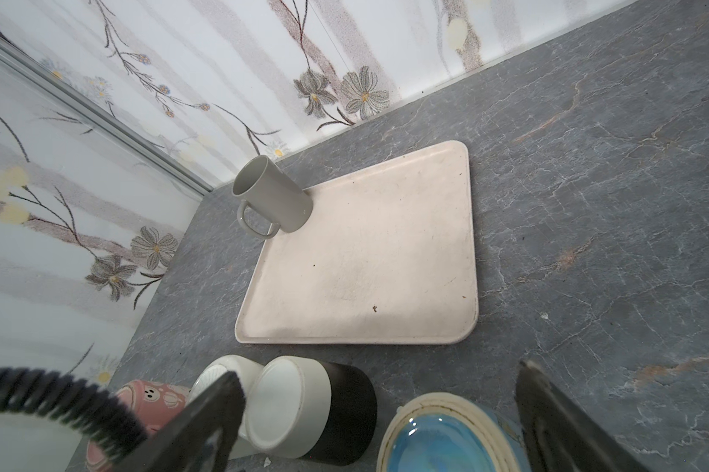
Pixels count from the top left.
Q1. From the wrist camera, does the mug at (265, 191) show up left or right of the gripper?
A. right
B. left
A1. B

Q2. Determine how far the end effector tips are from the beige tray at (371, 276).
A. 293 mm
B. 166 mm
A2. A

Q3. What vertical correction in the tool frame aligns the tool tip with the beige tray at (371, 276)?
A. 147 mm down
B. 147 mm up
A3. A

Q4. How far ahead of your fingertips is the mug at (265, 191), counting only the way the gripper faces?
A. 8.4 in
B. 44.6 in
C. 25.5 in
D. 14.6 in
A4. D

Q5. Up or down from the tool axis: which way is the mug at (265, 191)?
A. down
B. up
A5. A

